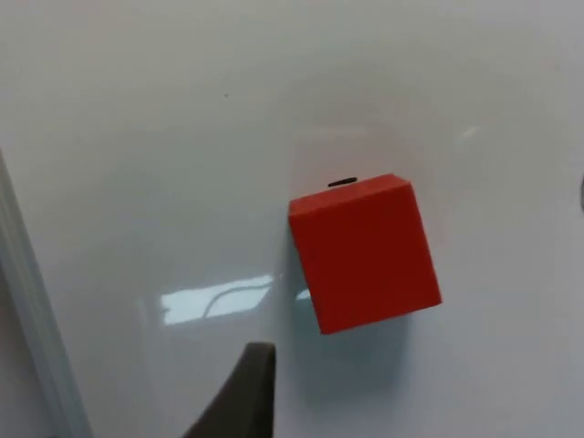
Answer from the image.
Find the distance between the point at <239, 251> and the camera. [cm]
26.8 cm
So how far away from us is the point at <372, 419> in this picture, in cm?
28.3 cm
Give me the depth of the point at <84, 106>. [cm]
25.7 cm
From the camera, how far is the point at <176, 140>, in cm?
26.0 cm
